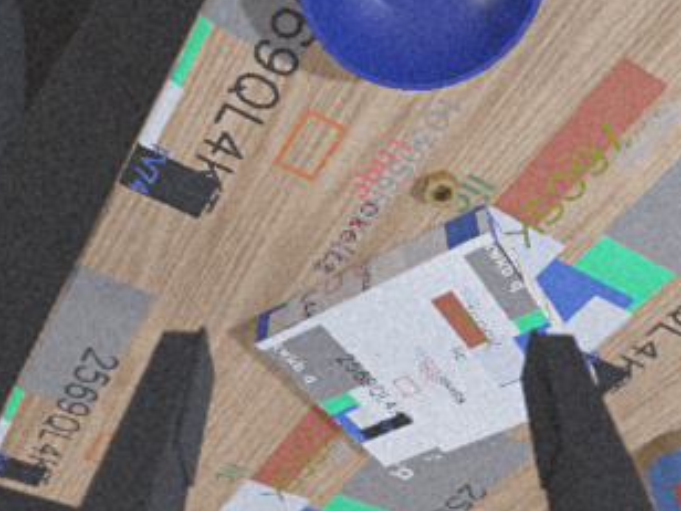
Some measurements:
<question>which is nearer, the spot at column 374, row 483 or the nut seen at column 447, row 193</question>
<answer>the nut seen at column 447, row 193</answer>
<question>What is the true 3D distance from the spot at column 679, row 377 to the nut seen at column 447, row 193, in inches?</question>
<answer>8.5 inches</answer>
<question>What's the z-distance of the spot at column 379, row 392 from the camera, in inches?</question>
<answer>18.0 inches</answer>
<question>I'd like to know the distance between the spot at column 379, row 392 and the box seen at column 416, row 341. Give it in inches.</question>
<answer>1.9 inches</answer>
